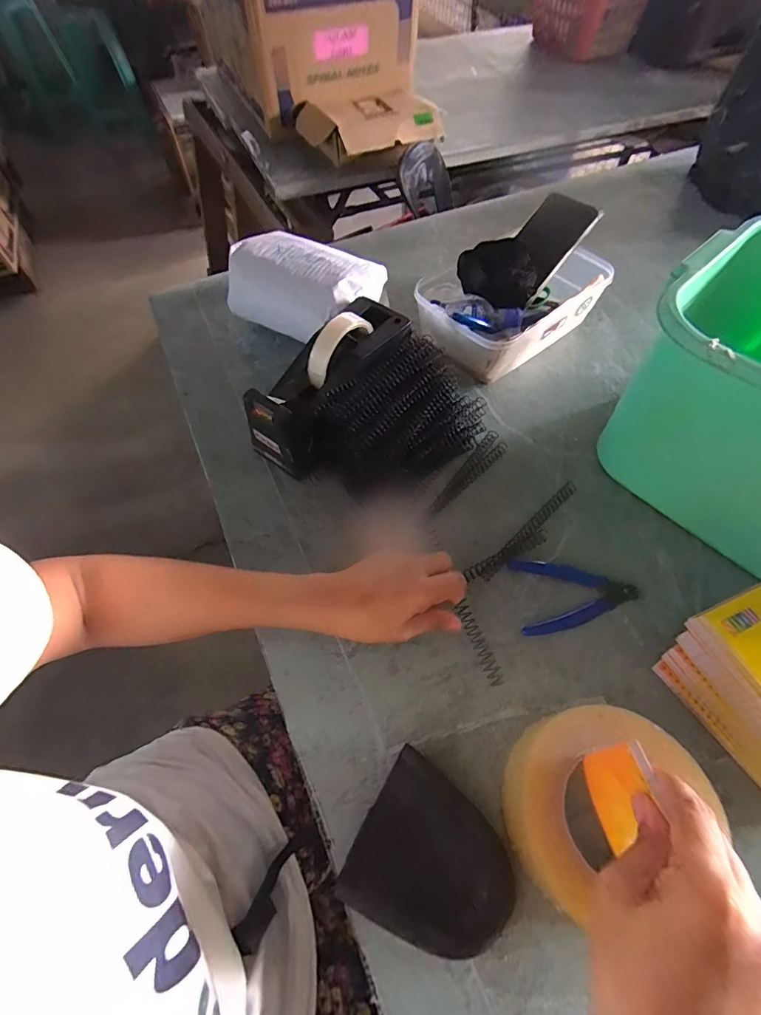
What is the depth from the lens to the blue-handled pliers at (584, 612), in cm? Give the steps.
Edges: (508, 564), (638, 597)
Actual size across the line of sight: about 12.3 cm
Size in the image = sqrt((638 - 508)^2 + (597 - 564)^2) = 134 px
Focal length: about 430 px
Depth = focal length * actual size / size in the image = 430 * 12.3 / 134 = 39.5 cm
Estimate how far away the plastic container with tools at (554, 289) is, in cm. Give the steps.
Edges: (423, 333), (602, 214)
Actual size across the line of sight: about 28.1 cm
Size in the image = sqrt((602 - 423)^2 + (333 - 214)^2) = 215 px
Depth = focal length * actual size / size in the image = 430 * 28.1 / 215 = 56.2 cm
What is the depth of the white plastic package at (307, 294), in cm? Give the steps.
Edges: (229, 252), (381, 301)
Actual size across the line of sight: about 20.5 cm
Size in the image = sqrt((381 - 229)^2 + (301 - 252)^2) = 160 px
Depth = focal length * actual size / size in the image = 430 * 20.5 / 160 = 55.1 cm
